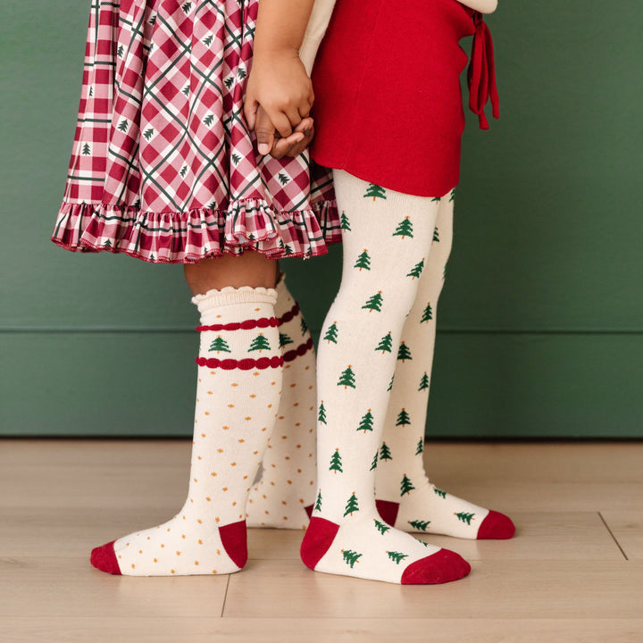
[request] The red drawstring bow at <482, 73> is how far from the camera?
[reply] Looks like 1.306 m.
